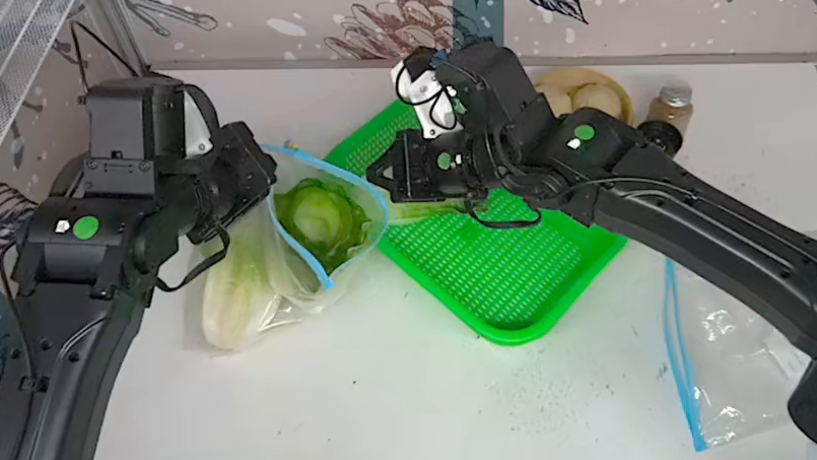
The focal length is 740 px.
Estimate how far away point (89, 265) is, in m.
0.454
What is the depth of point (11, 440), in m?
0.407
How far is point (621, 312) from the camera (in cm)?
92.9
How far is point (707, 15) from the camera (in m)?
1.241
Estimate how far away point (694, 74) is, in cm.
123.5
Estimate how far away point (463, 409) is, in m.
0.867
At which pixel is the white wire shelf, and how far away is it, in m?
(3, 2), 0.872 m
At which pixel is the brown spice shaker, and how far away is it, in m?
(674, 105), 1.044 m
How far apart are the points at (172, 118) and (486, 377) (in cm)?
53.2
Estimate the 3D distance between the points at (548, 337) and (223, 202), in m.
0.410
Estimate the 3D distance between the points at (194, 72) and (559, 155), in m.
0.880
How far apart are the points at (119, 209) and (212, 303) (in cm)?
43.9
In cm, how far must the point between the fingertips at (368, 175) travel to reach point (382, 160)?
3.2
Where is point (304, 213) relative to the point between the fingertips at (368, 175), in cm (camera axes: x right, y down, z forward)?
-7.8, 4.7, 6.1
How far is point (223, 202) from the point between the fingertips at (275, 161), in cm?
12.5
